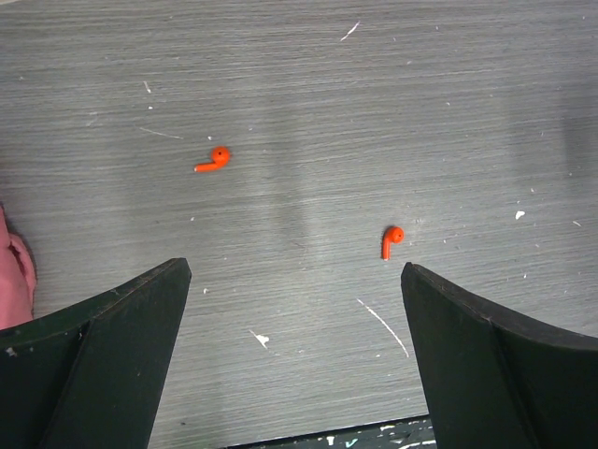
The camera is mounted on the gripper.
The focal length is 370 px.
Determine whether the spot at (x=125, y=79) is located at a distance greater than 0.5 meters from the camera. Write 1 for yes and 0 for no.

0

Length of the straight line joining the spot at (x=97, y=118) and the spot at (x=261, y=130)? Report lengths in metres.

0.139 meters

For this image, determine the depth of the spot at (x=486, y=125). Report lengths in metres.

0.351 meters

Distance of the spot at (x=121, y=113) from the lens? Report lengths in metres.

0.311 meters

Please estimate how far the spot at (x=125, y=79) lies from the spot at (x=413, y=241). Report lengths in metres.

0.295 meters

Now find how far the spot at (x=121, y=113) is from the spot at (x=230, y=52). Report lengths in metres.

0.107 meters

What's the depth to the spot at (x=261, y=130)? Report lengths in metres.

0.326 meters

camera to the spot at (x=230, y=52) distance pls
Report lengths in metres.

0.318 meters

